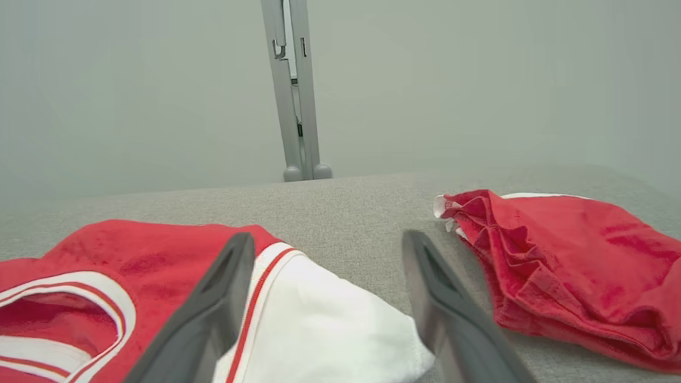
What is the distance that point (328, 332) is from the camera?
0.18 meters

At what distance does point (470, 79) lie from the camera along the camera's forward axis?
77.8cm

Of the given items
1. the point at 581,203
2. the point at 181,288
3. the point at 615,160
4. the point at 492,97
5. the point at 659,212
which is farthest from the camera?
the point at 615,160

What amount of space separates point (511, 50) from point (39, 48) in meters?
0.93

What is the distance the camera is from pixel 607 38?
0.75m

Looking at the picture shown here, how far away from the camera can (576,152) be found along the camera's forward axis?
856 millimetres

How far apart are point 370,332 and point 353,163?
680mm

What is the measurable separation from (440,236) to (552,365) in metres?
0.14

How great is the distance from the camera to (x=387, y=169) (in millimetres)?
855

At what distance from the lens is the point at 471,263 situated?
0.30 meters

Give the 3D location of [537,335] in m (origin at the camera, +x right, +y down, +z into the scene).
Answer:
(0.116, 0.085, 0.222)

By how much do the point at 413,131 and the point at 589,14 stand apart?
0.38 meters

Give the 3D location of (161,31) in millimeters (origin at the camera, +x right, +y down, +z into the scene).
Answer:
(-345, -309, 705)

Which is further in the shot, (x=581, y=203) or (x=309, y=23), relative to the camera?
(x=309, y=23)

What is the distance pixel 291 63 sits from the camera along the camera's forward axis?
75.2 cm

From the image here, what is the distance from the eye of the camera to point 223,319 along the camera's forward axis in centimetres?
7.9

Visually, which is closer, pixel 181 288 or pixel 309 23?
pixel 181 288

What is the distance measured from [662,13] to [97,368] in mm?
1016

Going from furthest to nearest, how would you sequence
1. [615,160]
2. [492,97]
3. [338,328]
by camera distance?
[615,160]
[492,97]
[338,328]

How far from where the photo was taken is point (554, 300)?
210 mm

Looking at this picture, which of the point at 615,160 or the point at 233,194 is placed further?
the point at 615,160

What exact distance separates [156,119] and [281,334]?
2.400 ft

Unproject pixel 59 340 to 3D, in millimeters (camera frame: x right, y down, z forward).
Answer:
(-187, 99, 226)
